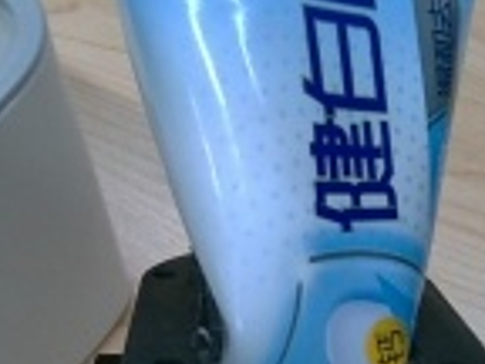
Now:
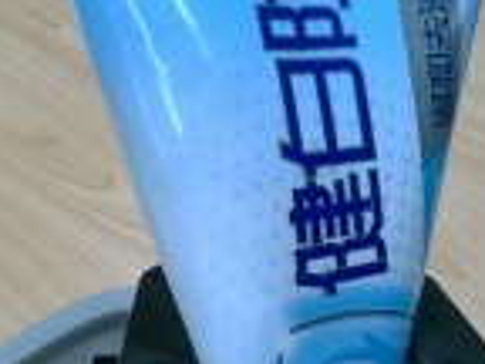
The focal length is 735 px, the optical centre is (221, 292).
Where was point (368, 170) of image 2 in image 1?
moved
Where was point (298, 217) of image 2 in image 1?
moved
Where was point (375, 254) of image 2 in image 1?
moved
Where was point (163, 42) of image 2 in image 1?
moved
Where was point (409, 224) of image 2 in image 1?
moved
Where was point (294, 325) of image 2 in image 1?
moved
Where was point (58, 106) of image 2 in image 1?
out of view
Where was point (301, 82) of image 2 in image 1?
moved
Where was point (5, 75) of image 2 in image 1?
out of view
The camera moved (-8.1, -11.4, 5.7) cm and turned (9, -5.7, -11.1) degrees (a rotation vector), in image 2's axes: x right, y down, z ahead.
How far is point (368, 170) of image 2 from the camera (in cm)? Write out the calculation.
In image 1: it moved, so can't triangulate
Depth by eye ≈ 7.1 cm
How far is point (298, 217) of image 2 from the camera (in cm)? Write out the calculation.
In image 1: it moved, so can't triangulate
Depth by eye ≈ 7.0 cm
